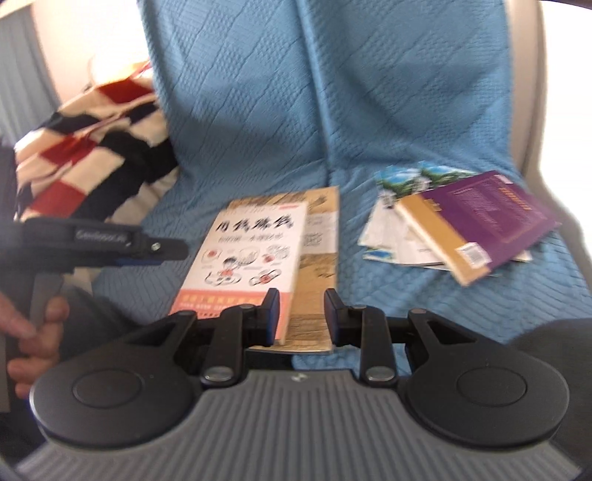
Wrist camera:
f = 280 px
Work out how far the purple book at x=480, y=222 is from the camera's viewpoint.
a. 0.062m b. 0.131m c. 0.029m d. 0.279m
d.

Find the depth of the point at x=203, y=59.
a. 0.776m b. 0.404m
b.

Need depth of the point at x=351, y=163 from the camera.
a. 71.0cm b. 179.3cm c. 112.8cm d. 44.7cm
d.

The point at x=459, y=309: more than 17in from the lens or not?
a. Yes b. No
b.

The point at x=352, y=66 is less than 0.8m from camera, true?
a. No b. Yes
b.

